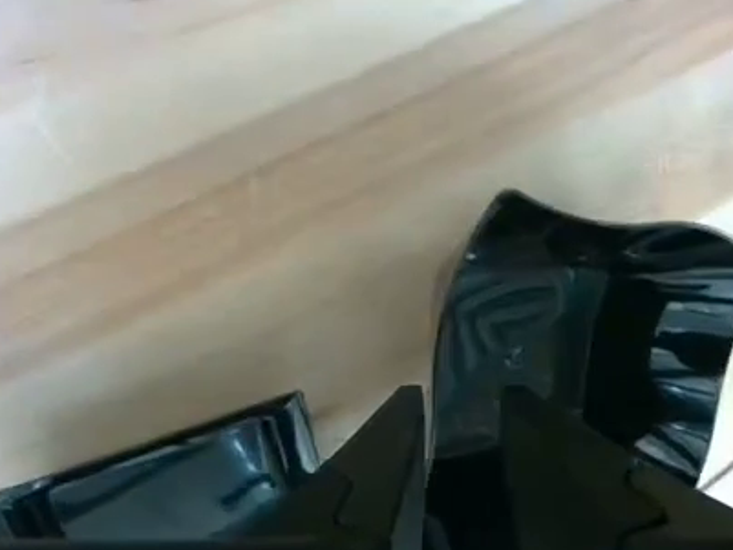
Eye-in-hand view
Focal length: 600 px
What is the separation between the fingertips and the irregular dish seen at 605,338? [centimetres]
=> 5.0
